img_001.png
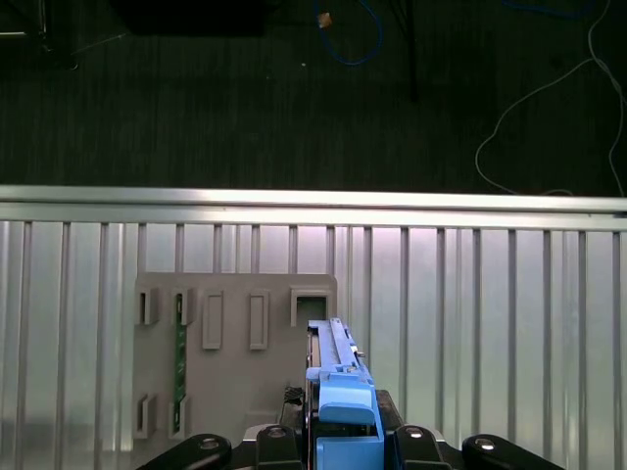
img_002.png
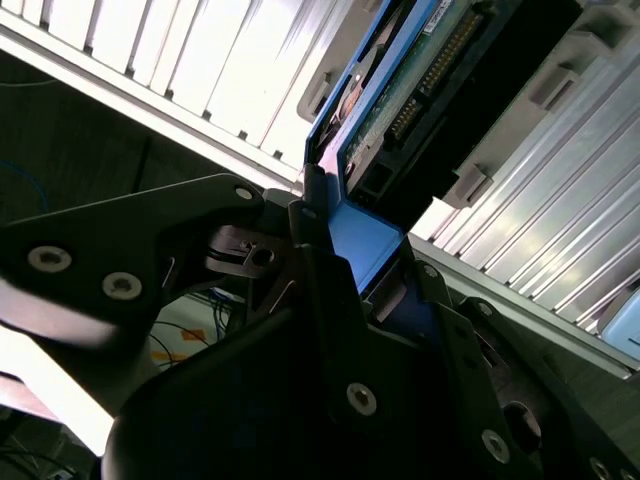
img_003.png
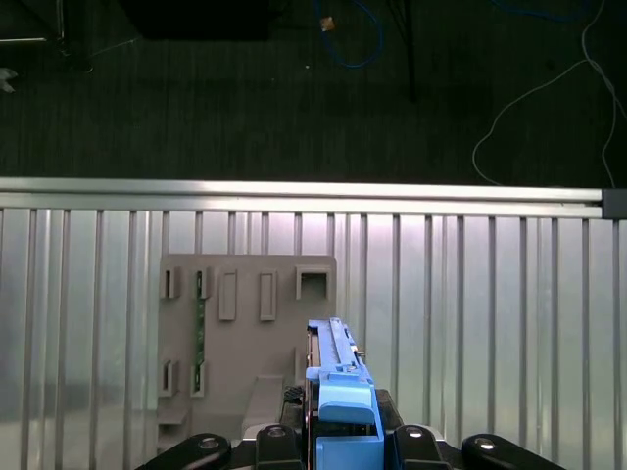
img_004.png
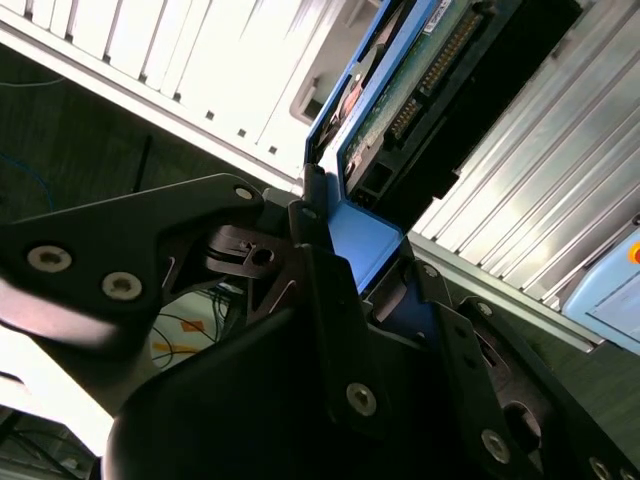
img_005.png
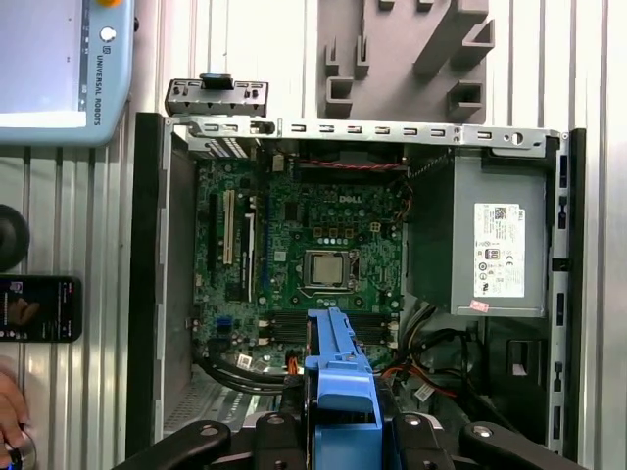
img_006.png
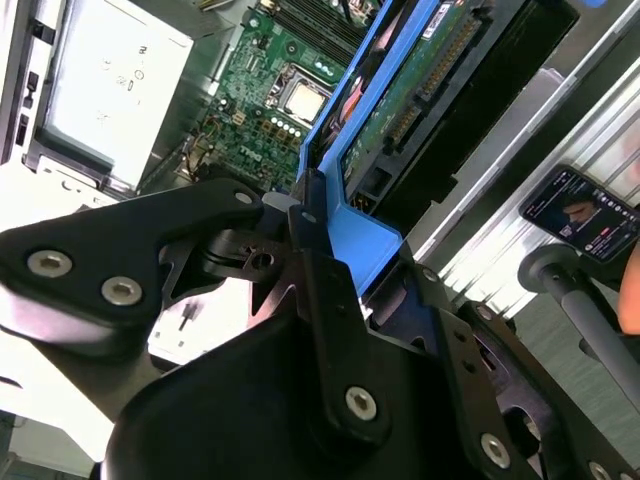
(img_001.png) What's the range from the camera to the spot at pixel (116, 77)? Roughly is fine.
1188 mm

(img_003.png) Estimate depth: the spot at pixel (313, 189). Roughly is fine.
467 mm

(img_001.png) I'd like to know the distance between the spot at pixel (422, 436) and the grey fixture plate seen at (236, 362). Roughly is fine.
312 mm

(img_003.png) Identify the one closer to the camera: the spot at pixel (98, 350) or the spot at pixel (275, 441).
the spot at pixel (275, 441)

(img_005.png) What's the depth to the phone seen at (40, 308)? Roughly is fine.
459 mm

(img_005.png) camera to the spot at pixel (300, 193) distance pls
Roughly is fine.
460 mm

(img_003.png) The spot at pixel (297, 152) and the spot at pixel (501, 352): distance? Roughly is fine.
946 mm

